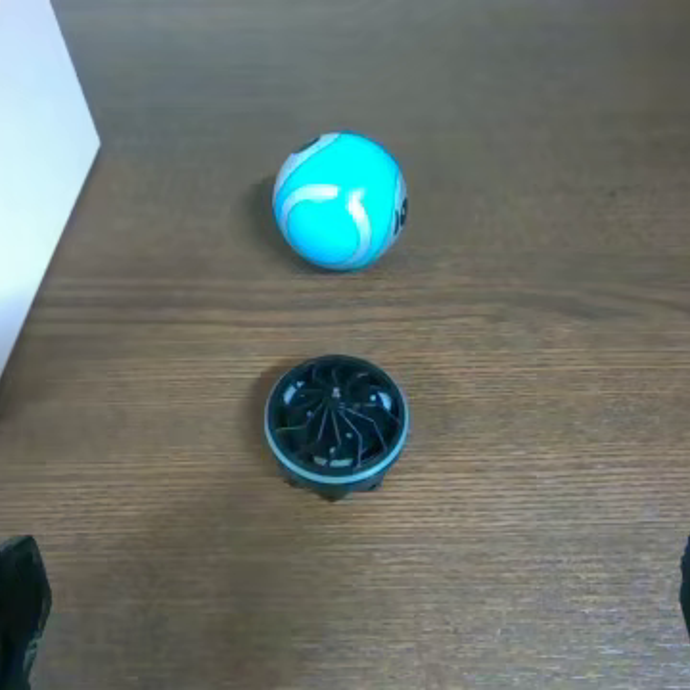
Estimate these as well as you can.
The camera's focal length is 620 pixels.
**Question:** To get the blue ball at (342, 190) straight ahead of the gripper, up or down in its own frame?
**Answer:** Up

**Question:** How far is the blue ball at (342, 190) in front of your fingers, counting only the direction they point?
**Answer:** 18.7 cm

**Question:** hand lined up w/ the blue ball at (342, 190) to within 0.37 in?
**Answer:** Nope

